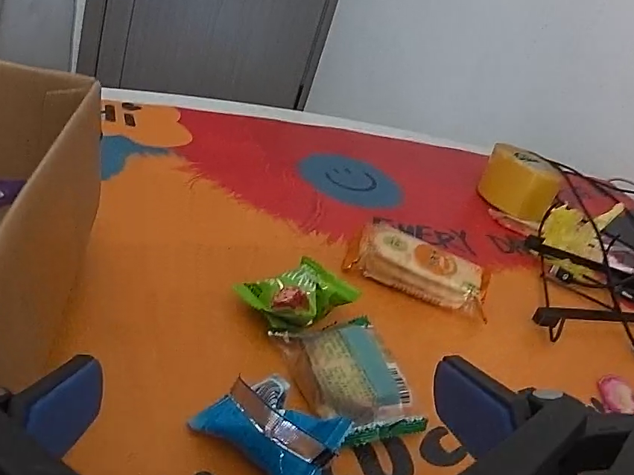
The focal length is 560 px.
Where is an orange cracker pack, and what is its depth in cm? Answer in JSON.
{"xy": [421, 267], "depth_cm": 34.6}
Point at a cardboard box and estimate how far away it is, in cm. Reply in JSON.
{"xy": [37, 208], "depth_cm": 18.5}
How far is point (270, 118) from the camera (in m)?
0.552
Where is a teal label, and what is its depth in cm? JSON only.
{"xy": [350, 372], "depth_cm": 25.8}
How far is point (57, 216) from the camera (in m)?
0.217
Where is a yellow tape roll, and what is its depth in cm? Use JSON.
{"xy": [518, 178], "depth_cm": 49.3}
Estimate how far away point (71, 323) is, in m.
0.265
